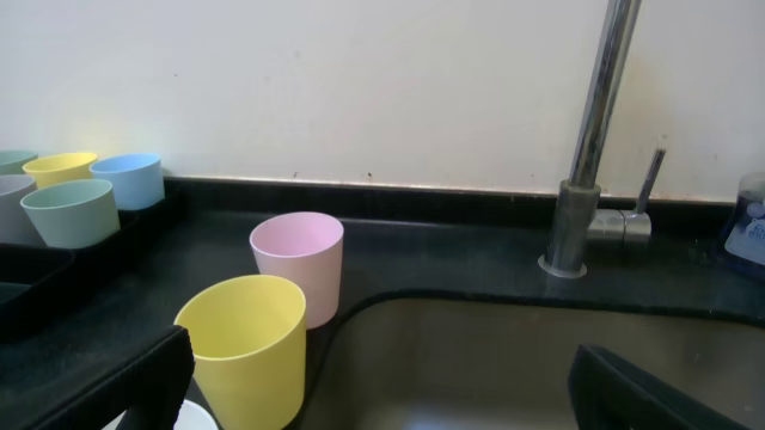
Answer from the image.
What lateral offset separates the black rectangular tray at (51, 276) from the gripper's fingertips?
(1) left by 29.4cm
(2) right by 29.4cm
1
The tap at (582, 222) and the pink cup at (295, 239), which one is more close to the robot fingers?
(1) the pink cup
(2) the tap
1
How far forward must the end effector still travel before its fingertips draw level with the black rectangular tray at (51, 276)?
(1) 20.3cm
(2) 74.3cm
(3) 10.6cm
(4) 38.8cm
1
